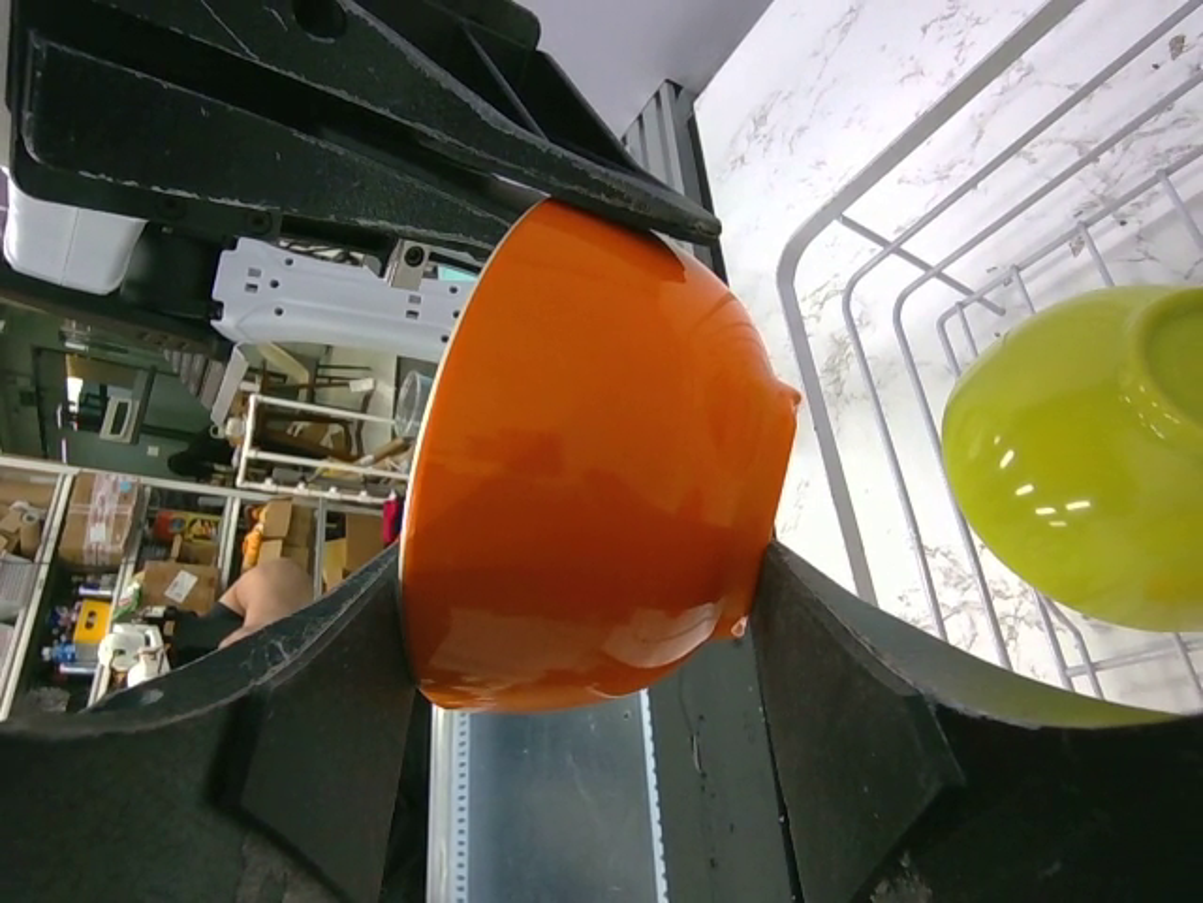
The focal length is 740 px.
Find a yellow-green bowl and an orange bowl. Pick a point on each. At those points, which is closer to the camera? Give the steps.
Yellow-green bowl: pixel (1076, 418), depth: about 20.7 cm
Orange bowl: pixel (608, 437), depth: about 11.9 cm
Compare the depths: 11.9 < 20.7
Answer: orange bowl
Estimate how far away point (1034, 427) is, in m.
0.217
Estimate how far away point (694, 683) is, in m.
0.501
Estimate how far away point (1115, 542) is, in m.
0.201
